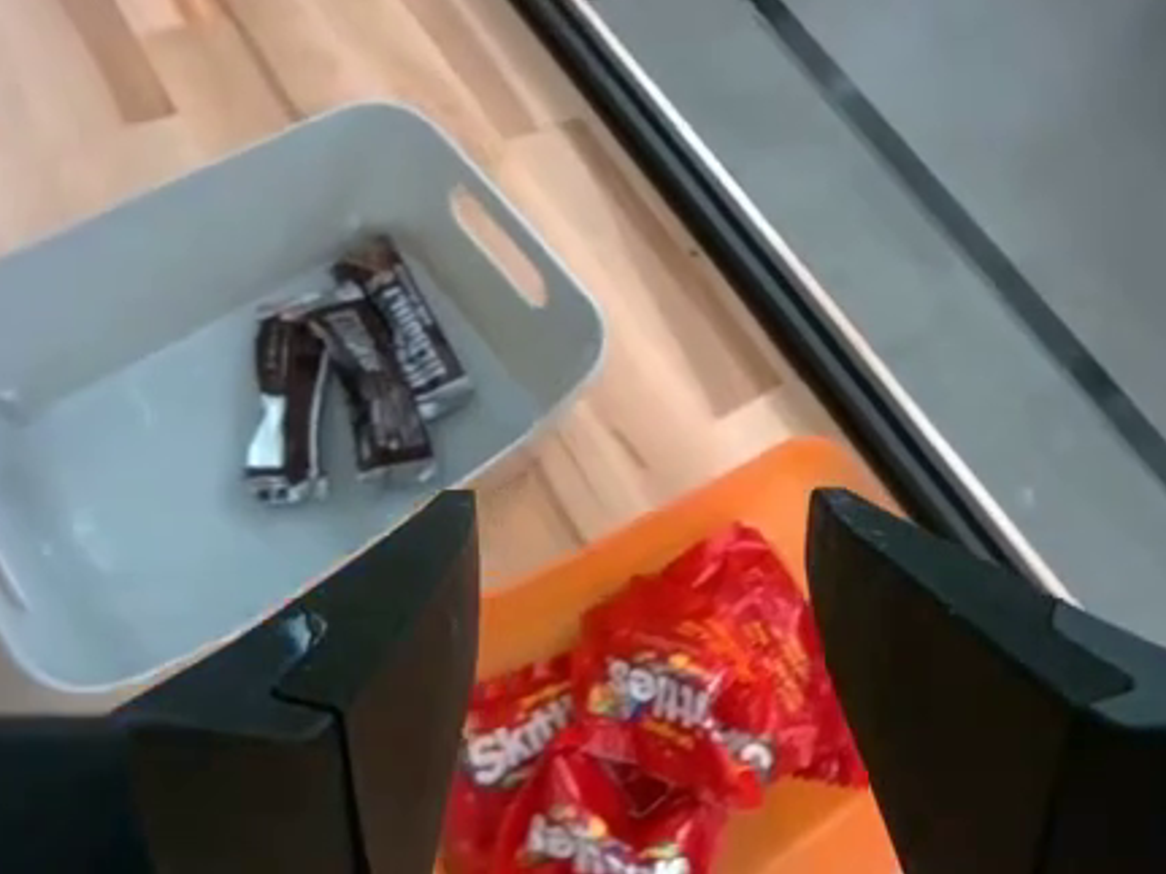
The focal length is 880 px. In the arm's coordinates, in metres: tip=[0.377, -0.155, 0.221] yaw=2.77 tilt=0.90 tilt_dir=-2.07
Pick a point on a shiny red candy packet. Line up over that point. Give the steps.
Shiny red candy packet: pixel (577, 826)
Where the gripper would land: (516, 759)
Error right in the picture ≈ 0.019 m
Error up in the picture ≈ -0.021 m
Picture right, in the arm's axes = (cos(yaw), sin(yaw)) = (cos(2.77), sin(2.77)) = (-0.932, 0.363)
Picture up, in the arm's axes = (-sin(yaw), cos(yaw)) = (-0.363, -0.932)
Move = error right × picture right + error up × picture up = 0.019 × (-0.932, 0.363) + (-0.021) × (-0.363, -0.932) = (-0.010, 0.026) m
Goal = tip + move = (0.377, -0.155) + (-0.010, 0.026) = (0.367, -0.129) m
Distance to move = √((-0.010)² + 0.026²) = 0.028 m
Lined up before moving (within 0.02 m)? 0.028 ≥ 0.02, so no
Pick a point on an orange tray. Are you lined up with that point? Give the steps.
Orange tray: pixel (812, 834)
Where the gripper would land: (516, 759)
Error right in the picture ≈ 0.100 m
Error up in the picture ≈ -0.021 m
Picture right, in the arm's axes = (cos(yaw), sin(yaw)) = (cos(2.77), sin(2.77)) = (-0.932, 0.363)
Picture up, in the arm's axes = (-sin(yaw), cos(yaw)) = (-0.363, -0.932)
Move = error right × picture right + error up × picture up = 0.100 × (-0.932, 0.363) + (-0.021) × (-0.363, -0.932) = (-0.086, 0.056) m
Goal = tip + move = (0.377, -0.155) + (-0.086, 0.056) = (0.291, -0.099) m
Distance to move = √((-0.086)² + 0.056²) = 0.103 m
Lined up (within 0.02 m)? 0.103 ≥ 0.02, so no
